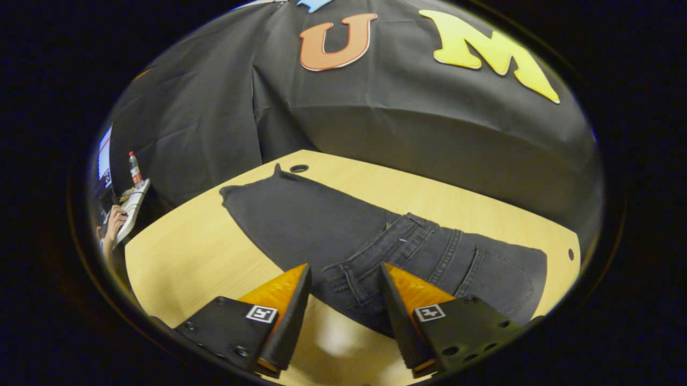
(1) Is the distance from the camera to the wooden table near column 204, row 252 greater than the distance to the surface at column 299, row 201?
[A] Yes
[B] No
Solution: B
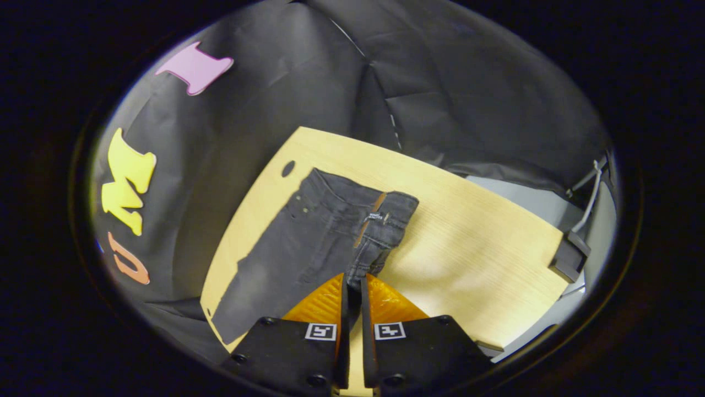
(2) Is the distance from the camera to the surface at column 293, row 106 greater than the distance to the surface at column 468, row 165?
[A] Yes
[B] No
Solution: B
